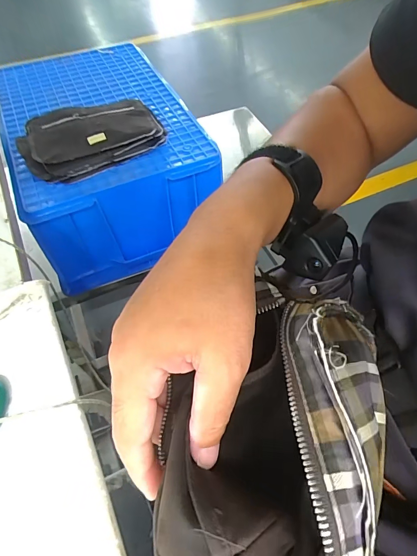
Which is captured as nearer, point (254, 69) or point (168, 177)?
point (168, 177)

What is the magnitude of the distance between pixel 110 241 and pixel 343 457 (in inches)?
20.76

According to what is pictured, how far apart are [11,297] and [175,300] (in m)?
0.235

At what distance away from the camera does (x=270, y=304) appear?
21.2cm

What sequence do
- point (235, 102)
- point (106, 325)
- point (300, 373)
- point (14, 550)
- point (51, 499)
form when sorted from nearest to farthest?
point (300, 373)
point (14, 550)
point (51, 499)
point (106, 325)
point (235, 102)

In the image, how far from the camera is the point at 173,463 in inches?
6.72

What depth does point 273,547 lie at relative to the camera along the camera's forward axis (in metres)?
0.158

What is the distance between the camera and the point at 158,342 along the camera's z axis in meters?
0.161

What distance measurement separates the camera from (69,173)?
20.47 inches

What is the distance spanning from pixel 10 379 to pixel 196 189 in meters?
0.410

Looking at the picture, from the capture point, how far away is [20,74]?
2.355 ft

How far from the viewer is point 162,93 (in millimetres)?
681

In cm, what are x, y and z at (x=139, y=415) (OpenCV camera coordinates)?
(-3.4, 6.8, 16.6)

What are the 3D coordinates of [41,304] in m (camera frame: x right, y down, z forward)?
(-0.161, 0.026, 0.325)

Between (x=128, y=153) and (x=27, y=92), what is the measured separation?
1.051 feet

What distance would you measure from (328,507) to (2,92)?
0.857 m

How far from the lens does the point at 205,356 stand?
0.559 feet

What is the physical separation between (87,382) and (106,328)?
222 millimetres

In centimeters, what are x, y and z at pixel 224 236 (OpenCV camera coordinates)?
(0.9, -2.2, 18.0)

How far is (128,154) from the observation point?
544 millimetres

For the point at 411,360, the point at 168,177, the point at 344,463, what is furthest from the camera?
the point at 168,177
